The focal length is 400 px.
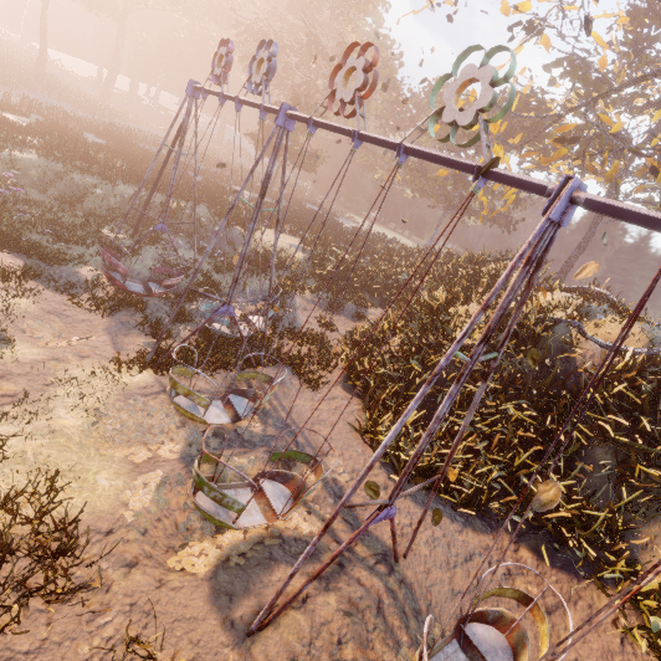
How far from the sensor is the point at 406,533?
754 cm

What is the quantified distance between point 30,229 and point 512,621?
16418 millimetres

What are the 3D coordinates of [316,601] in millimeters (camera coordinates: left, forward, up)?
(198, 5741, -3937)

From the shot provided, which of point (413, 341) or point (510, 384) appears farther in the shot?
point (413, 341)

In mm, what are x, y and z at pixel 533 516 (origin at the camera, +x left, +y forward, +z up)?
(-4439, 8535, -4052)

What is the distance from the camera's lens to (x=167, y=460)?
7310 millimetres

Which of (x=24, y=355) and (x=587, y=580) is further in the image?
(x=24, y=355)

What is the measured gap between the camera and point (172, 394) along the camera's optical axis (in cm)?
800

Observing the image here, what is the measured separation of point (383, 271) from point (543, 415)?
14.5m

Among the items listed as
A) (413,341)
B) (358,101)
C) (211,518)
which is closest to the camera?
(211,518)

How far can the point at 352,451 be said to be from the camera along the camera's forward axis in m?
9.21

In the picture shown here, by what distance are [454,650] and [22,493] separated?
645 cm

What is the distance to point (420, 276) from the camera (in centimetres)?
2287

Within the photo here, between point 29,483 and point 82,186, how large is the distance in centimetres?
1656

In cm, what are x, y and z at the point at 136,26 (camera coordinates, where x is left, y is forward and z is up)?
(3323, 6934, 5206)

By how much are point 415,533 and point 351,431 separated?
3.53 metres

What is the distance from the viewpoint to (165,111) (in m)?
80.9

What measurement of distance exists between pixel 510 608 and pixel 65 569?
7.24 m

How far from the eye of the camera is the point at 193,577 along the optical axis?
5723 mm

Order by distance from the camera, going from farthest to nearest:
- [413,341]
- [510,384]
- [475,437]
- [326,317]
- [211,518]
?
1. [326,317]
2. [413,341]
3. [510,384]
4. [475,437]
5. [211,518]

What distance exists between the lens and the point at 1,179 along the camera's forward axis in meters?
16.7

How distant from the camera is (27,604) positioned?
175 inches

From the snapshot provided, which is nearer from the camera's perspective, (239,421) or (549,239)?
(549,239)
